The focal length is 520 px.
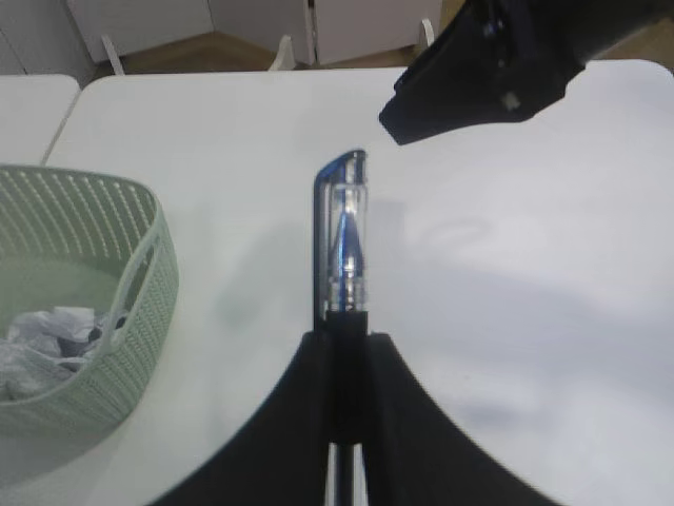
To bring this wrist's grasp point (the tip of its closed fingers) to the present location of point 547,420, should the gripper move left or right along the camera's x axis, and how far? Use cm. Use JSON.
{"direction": "right", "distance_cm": 12.5}

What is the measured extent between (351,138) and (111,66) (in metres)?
1.475

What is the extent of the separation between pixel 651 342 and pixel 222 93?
16.97 inches

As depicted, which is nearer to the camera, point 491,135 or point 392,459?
point 392,459

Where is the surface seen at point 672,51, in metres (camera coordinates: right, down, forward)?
(0.990, -0.543, 1.543)

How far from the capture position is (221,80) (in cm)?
54.3

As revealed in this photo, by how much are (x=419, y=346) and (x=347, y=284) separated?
0.817ft

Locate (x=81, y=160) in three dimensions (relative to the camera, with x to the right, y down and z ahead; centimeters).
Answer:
(-23.4, -6.8, 47.6)

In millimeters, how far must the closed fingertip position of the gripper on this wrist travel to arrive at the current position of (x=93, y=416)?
225

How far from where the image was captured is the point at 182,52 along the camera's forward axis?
5.636 ft

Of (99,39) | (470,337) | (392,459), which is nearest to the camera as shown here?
(392,459)

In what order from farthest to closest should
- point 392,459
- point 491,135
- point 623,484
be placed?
point 491,135 > point 623,484 > point 392,459

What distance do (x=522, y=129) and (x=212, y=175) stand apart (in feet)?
0.933

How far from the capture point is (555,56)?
0.225 m

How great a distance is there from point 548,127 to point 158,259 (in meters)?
0.360

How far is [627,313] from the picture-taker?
0.359 metres

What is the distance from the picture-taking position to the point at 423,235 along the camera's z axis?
0.408 m

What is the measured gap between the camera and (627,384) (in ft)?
1.081

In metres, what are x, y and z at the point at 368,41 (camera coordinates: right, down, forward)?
(0.094, -0.603, 1.624)

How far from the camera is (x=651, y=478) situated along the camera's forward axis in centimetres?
29.6

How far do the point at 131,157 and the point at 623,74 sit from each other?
48.1 centimetres

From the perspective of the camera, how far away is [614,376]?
33.3 cm

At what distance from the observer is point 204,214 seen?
43.2 cm

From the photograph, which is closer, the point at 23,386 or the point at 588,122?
the point at 23,386

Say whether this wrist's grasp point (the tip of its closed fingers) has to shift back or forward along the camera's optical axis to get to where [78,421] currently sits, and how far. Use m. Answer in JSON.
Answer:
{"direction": "forward", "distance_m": 0.160}

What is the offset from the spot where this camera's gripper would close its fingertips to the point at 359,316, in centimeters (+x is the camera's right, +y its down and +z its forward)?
(0.3, -1.3, -0.4)

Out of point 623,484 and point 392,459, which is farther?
point 623,484
